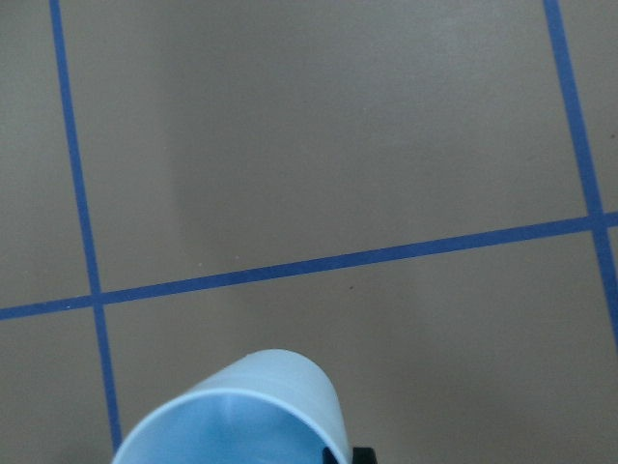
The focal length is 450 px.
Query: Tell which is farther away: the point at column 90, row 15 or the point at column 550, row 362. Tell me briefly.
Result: The point at column 90, row 15, by depth.
